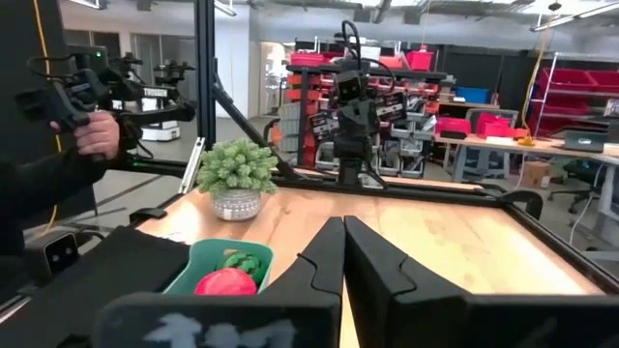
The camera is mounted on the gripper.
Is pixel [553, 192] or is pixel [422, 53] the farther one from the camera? pixel [553, 192]
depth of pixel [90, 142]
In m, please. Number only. 0.522
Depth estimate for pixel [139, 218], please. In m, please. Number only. 0.552
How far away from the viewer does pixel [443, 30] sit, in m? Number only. 4.204
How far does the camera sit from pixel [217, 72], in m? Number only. 0.732
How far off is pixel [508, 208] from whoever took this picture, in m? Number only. 0.688
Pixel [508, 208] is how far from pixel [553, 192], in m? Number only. 2.942
